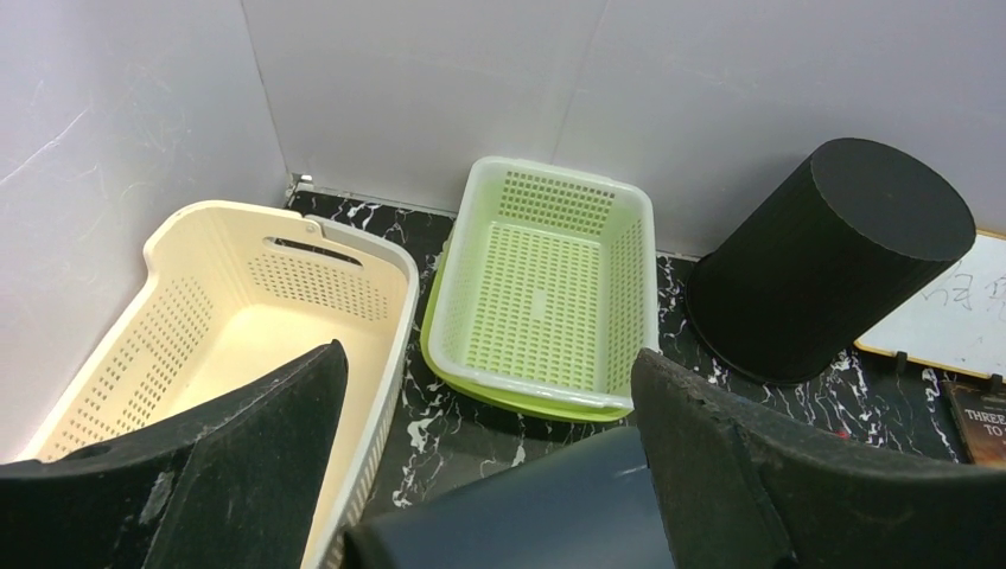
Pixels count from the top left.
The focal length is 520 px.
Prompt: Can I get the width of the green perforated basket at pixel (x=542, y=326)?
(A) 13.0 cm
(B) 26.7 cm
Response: B

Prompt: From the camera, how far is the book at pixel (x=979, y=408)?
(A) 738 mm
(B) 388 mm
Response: A

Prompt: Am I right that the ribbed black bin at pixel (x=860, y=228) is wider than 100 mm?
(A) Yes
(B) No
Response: A

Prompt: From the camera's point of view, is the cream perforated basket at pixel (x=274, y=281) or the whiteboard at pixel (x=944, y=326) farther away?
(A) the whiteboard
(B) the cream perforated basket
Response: A

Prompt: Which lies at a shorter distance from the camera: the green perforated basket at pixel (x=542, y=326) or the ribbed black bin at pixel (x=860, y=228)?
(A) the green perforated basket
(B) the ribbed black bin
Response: B

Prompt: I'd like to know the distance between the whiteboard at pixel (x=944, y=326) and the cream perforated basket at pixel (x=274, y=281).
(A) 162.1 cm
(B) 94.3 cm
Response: B

